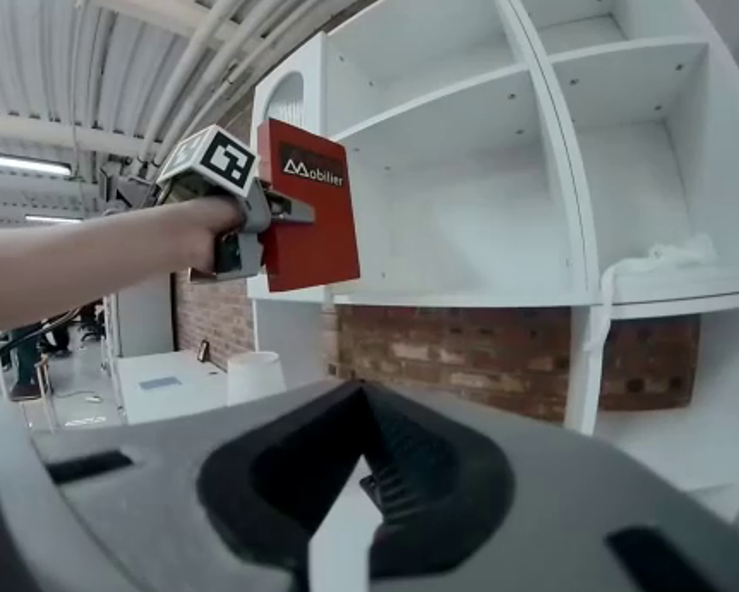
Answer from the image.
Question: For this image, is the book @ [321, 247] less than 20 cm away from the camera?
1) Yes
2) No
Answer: 2

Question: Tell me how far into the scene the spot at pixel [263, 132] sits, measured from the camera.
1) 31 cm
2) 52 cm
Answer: 1

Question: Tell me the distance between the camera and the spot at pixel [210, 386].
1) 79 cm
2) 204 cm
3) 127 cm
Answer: 3

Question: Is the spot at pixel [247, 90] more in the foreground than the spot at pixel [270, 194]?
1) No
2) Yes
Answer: 1

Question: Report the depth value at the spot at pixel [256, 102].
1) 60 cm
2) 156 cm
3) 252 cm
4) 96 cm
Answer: 1

